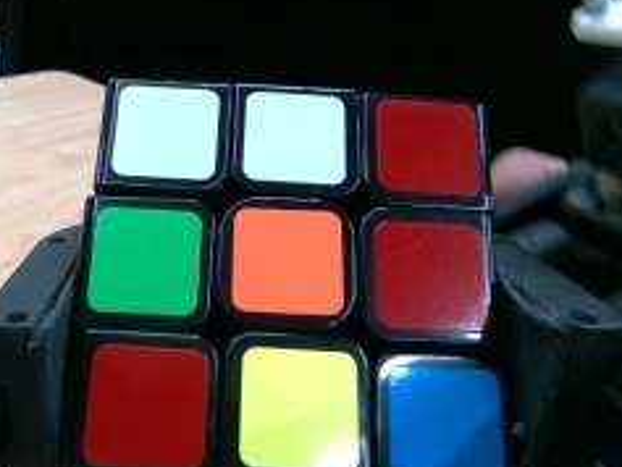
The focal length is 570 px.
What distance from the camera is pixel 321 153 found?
92 mm

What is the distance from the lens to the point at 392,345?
0.09 m

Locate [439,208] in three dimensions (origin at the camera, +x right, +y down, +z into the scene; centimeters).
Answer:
(1.9, -0.4, 9.2)

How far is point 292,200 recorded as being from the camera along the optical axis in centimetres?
8.9

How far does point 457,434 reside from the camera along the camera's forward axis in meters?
0.08

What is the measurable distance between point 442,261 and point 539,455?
0.095 ft

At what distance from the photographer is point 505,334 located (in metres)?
0.09

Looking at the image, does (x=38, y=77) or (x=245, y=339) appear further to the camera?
(x=38, y=77)

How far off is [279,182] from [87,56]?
1476mm

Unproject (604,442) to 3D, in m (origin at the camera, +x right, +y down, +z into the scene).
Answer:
(0.035, 0.026, 0.075)

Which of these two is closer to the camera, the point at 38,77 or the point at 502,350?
the point at 502,350

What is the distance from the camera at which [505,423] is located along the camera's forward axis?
83 millimetres

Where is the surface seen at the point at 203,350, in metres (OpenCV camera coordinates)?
(-0.016, 0.017, 0.081)

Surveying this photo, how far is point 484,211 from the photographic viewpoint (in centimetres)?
9.4

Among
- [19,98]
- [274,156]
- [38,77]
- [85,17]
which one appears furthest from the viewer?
[85,17]

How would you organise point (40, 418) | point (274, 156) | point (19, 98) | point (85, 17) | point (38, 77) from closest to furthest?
point (40, 418) < point (274, 156) < point (19, 98) < point (38, 77) < point (85, 17)

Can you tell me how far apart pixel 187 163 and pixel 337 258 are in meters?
0.03

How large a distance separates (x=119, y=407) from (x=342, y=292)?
36 millimetres

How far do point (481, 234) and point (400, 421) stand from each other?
1.23 inches

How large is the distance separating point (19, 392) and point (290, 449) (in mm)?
37

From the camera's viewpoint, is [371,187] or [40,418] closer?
[40,418]

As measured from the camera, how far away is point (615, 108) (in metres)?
0.16

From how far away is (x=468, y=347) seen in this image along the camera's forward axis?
8.6cm
